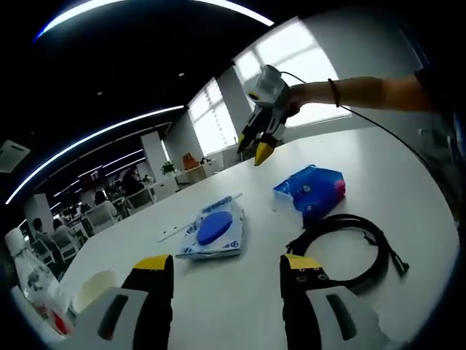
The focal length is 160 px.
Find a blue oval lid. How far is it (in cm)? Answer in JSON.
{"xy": [217, 222], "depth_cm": 31.4}
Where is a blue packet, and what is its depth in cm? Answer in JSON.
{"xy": [316, 189], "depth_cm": 23.9}
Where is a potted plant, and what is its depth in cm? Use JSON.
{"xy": [169, 167], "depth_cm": 349.3}
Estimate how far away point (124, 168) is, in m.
4.60
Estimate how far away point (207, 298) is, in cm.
15.0
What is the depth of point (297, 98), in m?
0.28
